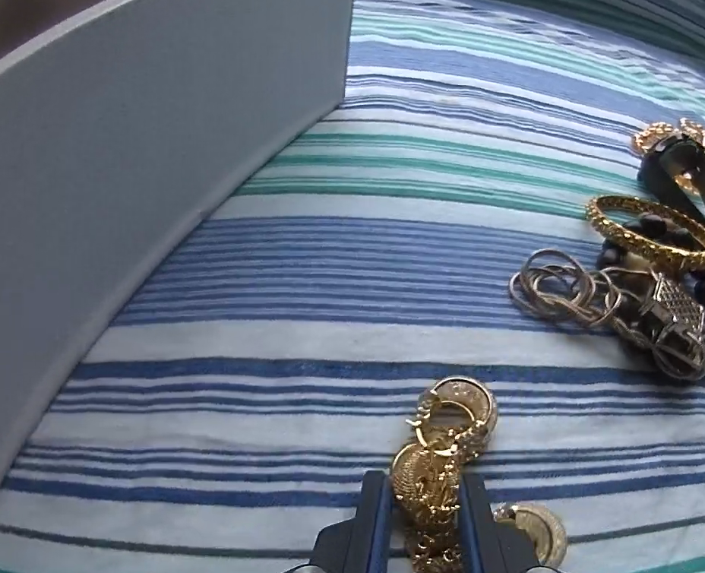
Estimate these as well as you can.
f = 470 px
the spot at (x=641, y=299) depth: 0.151 m
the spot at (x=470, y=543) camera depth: 0.083 m
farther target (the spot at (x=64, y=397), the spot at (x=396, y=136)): the spot at (x=396, y=136)
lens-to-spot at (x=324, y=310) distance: 0.159 m
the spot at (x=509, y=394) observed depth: 0.141 m
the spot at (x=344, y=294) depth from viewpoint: 0.164 m
